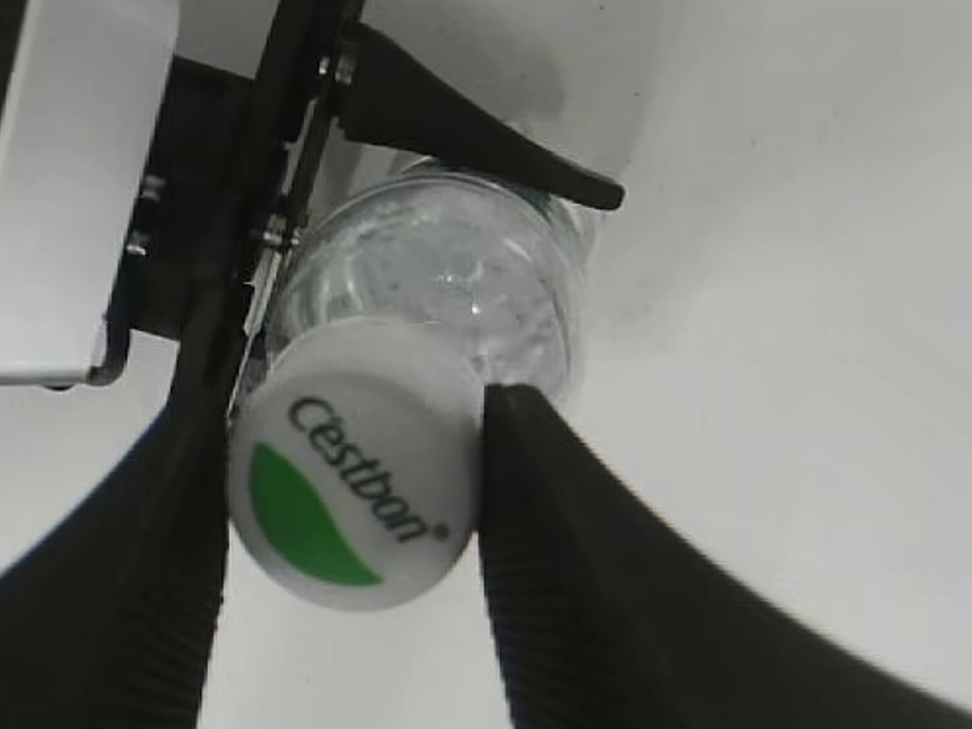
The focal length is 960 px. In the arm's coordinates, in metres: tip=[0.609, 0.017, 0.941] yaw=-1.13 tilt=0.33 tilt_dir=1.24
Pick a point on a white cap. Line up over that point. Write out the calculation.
White cap: at (353, 488)
Where the gripper would land: (358, 457)
Gap right in the picture ≈ -0.001 m
Gap up in the picture ≈ -0.004 m
Picture right, in the arm's axes = (cos(yaw), sin(yaw)) = (cos(-1.13), sin(-1.13)) = (0.427, -0.904)
Picture up, in the arm's axes = (-sin(yaw), cos(yaw)) = (0.904, 0.427)
Move = gap right × picture right + gap up × picture up = -0.001 × (0.427, -0.904) + (-0.004) × (0.904, 0.427) = (-0.004, -0.001) m
New position = tip + move = (0.609, 0.017) + (-0.004, -0.001) = (0.605, 0.016) m
Length of the move = √((-0.004)² + (-0.001)²) = 0.004 m
Lined up already (within 0.02 m)? 0.004 < 0.02, so yes
